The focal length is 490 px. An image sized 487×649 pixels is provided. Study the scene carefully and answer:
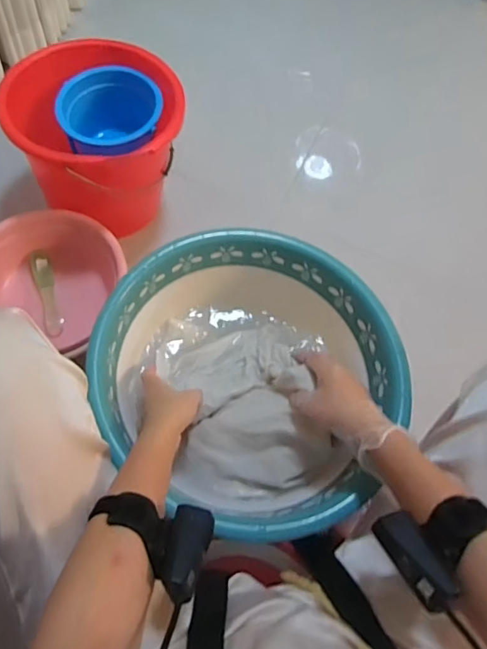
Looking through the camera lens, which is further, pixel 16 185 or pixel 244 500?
pixel 16 185

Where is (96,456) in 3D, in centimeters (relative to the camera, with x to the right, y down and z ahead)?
(-14.7, 12.8, 48.1)

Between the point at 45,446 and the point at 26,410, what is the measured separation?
3.6 cm

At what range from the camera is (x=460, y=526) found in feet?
1.44

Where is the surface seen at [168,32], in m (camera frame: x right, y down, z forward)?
(-0.282, -1.082, 1.730)

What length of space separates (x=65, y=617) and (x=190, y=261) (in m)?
0.44

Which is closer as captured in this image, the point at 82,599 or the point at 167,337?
the point at 82,599

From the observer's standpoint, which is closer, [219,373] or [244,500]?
[244,500]

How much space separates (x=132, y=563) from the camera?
39.5 cm

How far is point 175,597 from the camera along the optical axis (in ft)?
1.32

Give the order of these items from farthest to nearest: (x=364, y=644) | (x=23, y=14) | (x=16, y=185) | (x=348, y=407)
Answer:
(x=16, y=185), (x=23, y=14), (x=348, y=407), (x=364, y=644)

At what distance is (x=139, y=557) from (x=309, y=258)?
1.369 feet

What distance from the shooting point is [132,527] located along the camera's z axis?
0.42 meters

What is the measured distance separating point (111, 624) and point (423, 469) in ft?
0.97

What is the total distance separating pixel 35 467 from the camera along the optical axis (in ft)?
1.42

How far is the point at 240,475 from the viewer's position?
617 millimetres

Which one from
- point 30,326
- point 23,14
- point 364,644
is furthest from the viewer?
point 23,14

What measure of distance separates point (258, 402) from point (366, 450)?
0.526 ft

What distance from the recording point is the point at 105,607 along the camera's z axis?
13.96 inches

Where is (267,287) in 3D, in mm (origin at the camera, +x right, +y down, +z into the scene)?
(34, -59, 779)

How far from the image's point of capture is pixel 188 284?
767mm

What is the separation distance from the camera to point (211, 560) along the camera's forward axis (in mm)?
632

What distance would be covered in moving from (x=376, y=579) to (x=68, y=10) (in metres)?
1.57
